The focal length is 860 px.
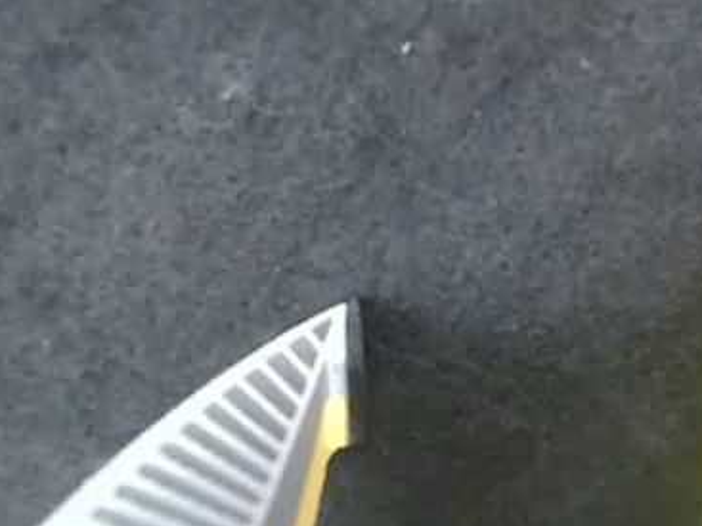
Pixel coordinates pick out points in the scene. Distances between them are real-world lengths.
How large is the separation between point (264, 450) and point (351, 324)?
28 mm

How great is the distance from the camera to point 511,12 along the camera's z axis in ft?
0.373

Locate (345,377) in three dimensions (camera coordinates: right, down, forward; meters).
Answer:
(-0.001, 0.015, 0.114)

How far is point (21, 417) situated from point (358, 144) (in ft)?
0.222

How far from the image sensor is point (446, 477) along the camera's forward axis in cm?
13.5

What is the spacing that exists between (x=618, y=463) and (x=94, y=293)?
8.3 centimetres

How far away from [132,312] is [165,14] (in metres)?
0.044

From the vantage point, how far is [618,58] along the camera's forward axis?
11.4 centimetres

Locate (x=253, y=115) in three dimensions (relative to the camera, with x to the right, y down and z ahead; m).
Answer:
(-0.014, -0.021, 0.122)

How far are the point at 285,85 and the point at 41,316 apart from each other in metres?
0.051

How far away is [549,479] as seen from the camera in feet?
0.437

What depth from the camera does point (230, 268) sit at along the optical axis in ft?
0.422

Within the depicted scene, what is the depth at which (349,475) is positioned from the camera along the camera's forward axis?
137mm

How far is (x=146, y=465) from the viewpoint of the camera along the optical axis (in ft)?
0.320

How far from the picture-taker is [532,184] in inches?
4.74

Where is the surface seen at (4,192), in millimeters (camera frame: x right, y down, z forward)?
(-50, -10, 129)

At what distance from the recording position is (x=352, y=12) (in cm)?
11.6
